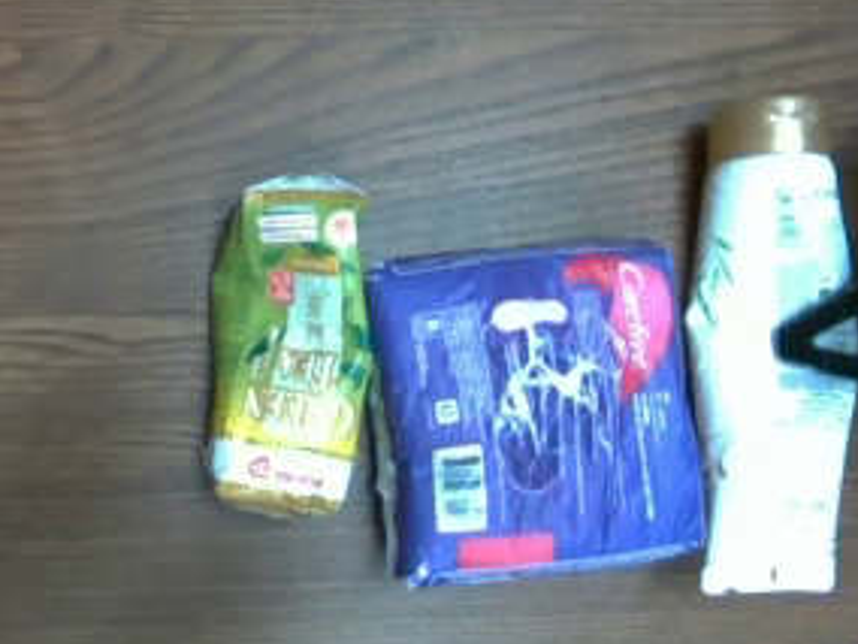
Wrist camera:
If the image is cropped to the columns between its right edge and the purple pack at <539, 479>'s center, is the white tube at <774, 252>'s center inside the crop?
Yes
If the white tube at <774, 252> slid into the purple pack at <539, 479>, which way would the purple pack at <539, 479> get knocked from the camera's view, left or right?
Left
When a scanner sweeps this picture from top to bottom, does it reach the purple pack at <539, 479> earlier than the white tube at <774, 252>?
No
